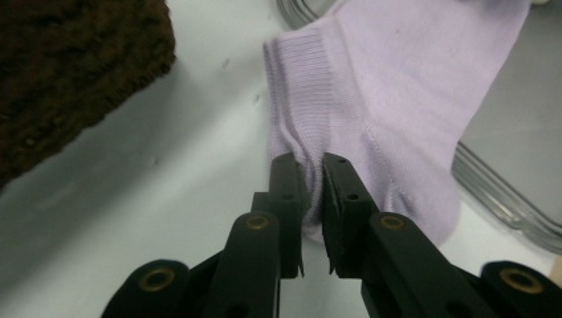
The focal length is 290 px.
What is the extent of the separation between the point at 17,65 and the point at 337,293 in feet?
0.403

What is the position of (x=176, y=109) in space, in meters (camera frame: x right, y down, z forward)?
(-0.043, -0.021, 0.119)

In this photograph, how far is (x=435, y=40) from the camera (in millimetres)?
125

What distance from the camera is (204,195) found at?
0.366ft

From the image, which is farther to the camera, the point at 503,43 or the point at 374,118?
the point at 503,43

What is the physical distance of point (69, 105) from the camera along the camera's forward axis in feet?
0.302

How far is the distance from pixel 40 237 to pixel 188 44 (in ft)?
0.308

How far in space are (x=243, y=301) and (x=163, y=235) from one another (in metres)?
0.068

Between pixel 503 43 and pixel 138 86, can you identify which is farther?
pixel 503 43

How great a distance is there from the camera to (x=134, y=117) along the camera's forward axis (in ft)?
0.375

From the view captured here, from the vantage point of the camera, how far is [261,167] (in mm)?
119

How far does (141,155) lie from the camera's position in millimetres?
111

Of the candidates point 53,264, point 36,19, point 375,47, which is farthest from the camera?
point 375,47

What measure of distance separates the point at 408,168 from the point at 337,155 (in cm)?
2.8

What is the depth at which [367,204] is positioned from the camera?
0.226ft

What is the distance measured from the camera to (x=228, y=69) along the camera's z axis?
13.0cm

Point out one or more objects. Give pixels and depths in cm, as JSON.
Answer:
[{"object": "sock", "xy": [371, 86], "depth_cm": 11.1}]

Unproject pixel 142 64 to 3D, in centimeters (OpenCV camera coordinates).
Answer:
(-5.2, -3.5, 10.6)
